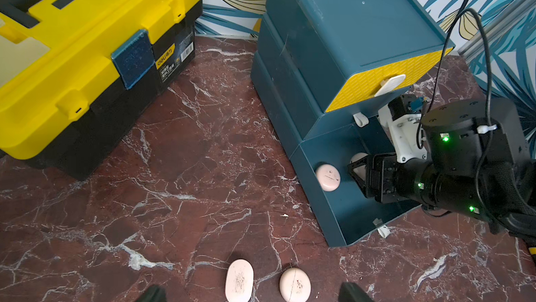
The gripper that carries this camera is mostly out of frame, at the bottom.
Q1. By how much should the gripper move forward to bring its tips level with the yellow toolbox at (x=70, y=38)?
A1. About 232 mm along the axis.

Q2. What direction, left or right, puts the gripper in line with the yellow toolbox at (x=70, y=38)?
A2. From what I can see, left.

